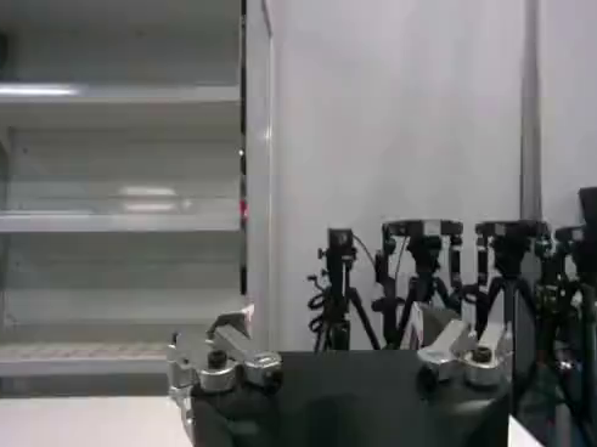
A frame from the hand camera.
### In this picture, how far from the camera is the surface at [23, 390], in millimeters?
1398 millimeters

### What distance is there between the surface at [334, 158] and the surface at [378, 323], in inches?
26.2 inches

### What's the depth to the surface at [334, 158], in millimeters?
1617 millimeters

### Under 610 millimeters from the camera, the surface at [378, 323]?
No

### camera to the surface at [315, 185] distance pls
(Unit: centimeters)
160.9 centimeters

